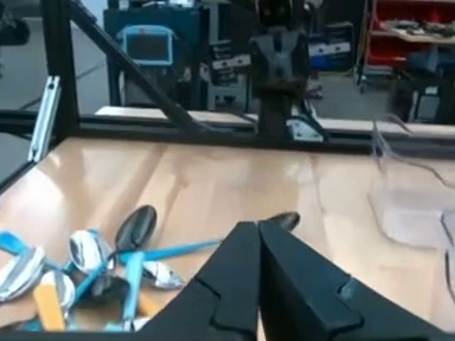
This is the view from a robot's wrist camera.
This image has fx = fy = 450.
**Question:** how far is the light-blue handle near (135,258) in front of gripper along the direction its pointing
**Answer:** 0.280 m.

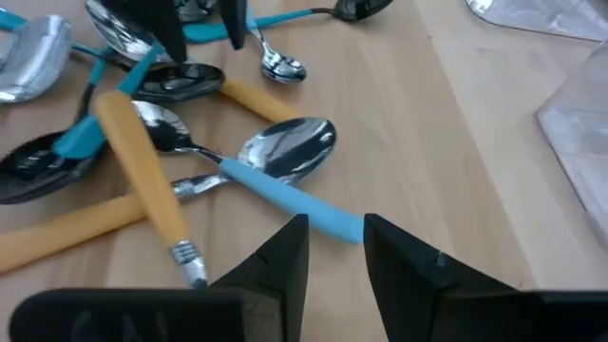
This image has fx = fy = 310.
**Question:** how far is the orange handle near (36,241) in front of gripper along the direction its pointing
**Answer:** 0.026 m.

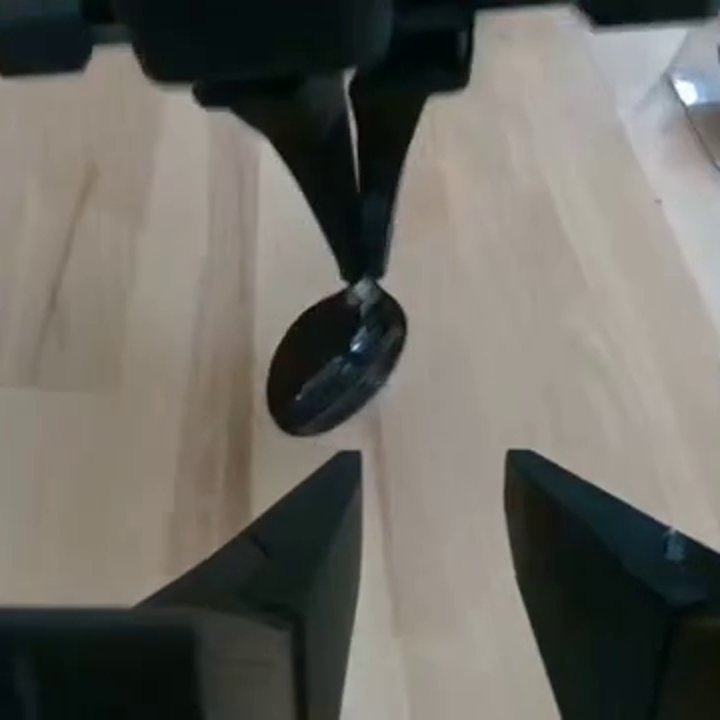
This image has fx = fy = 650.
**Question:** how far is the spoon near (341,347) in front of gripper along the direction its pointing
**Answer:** 0.085 m.

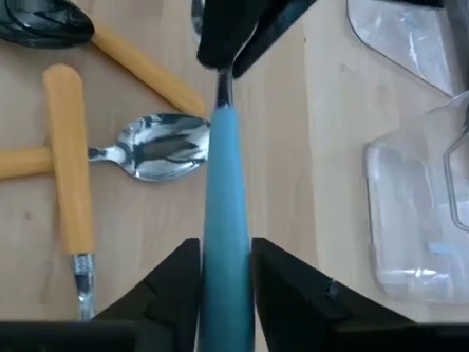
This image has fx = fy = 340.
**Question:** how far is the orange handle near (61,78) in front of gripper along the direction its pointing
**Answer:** 0.082 m.

